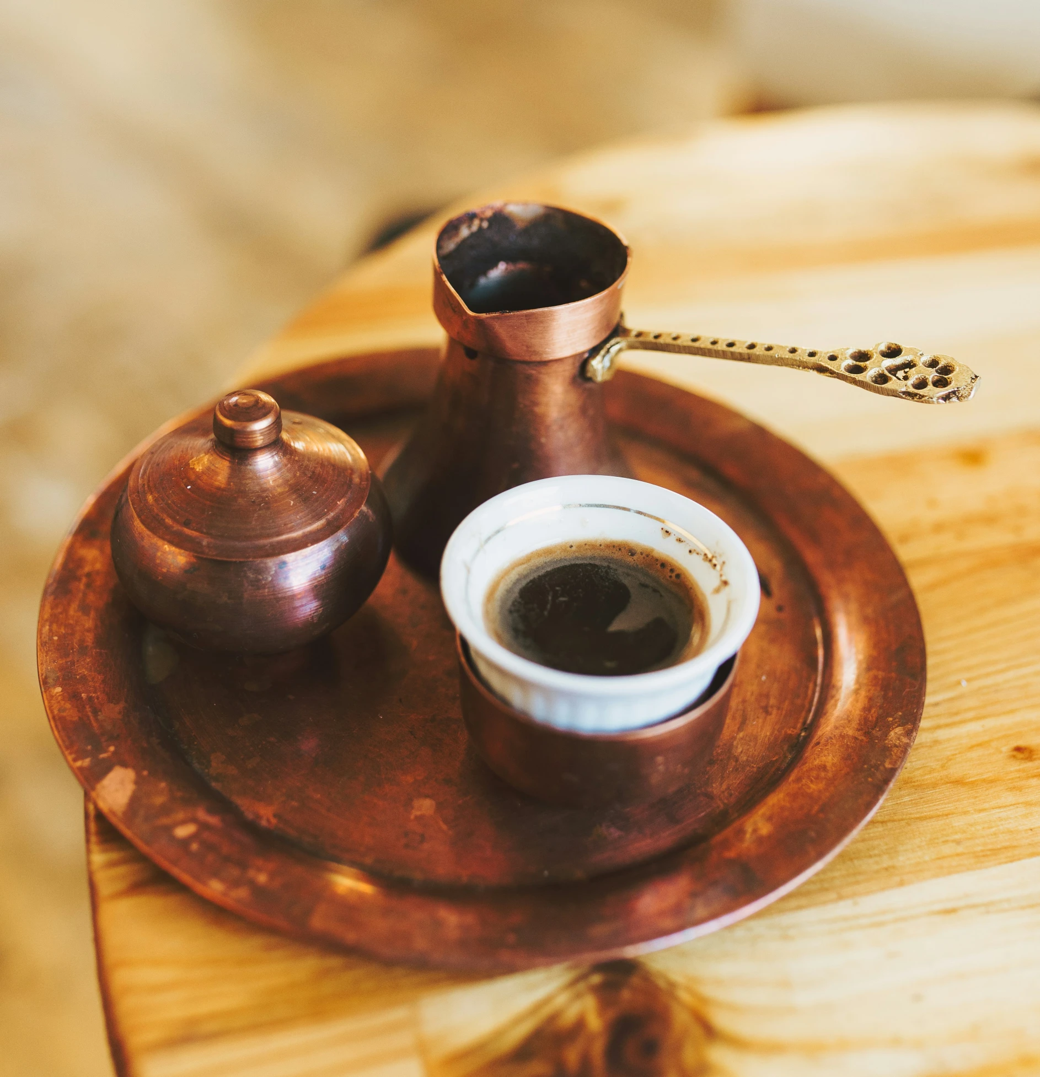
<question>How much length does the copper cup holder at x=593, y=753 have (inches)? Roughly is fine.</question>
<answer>2 in</answer>
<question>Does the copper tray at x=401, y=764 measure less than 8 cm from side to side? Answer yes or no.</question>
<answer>no</answer>
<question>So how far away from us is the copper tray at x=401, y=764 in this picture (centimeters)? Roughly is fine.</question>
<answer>34 cm</answer>
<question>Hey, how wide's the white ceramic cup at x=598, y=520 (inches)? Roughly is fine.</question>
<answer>3 in</answer>
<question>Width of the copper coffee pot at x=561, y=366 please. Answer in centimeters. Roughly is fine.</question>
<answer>6 cm</answer>
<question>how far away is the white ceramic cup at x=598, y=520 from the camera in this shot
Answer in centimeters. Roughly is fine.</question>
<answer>34 cm</answer>
